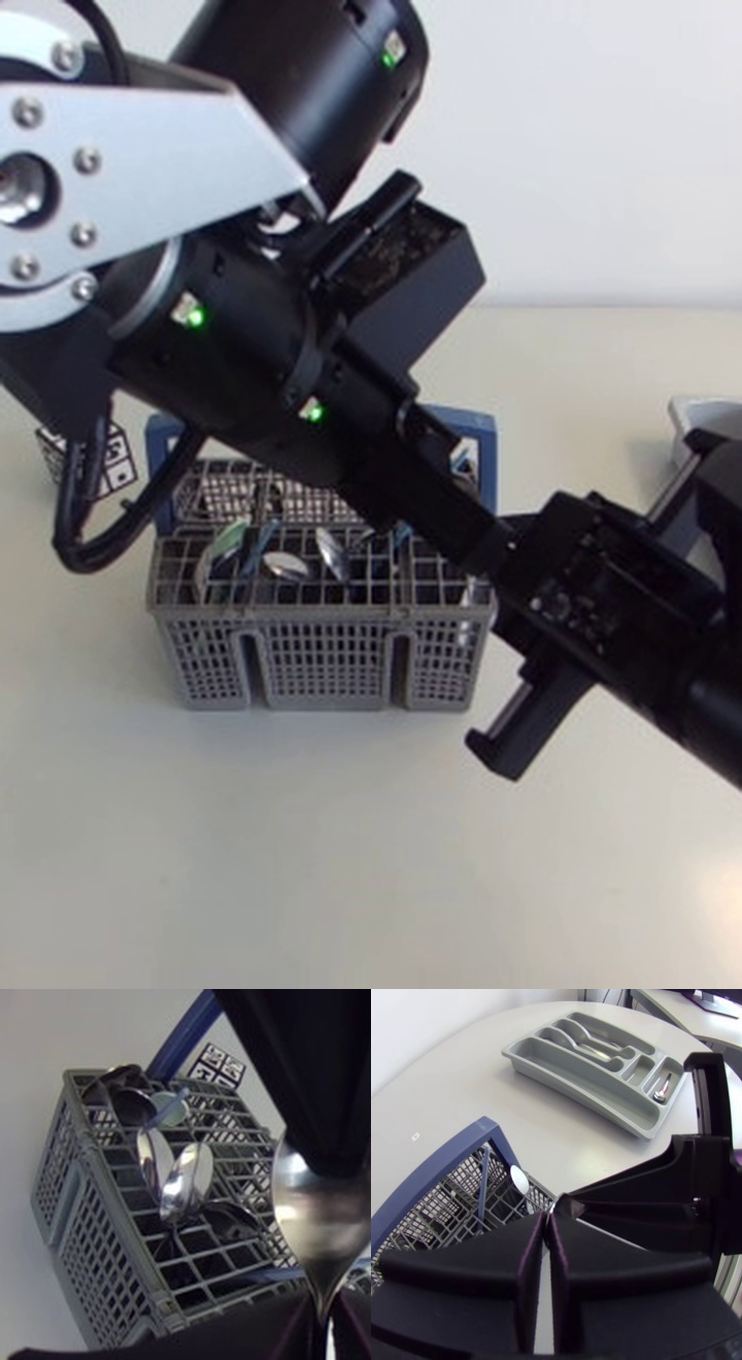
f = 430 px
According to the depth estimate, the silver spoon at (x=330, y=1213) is 9 cm from the camera.
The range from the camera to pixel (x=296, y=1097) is 7 cm.
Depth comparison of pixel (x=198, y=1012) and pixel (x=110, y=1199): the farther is pixel (x=198, y=1012).
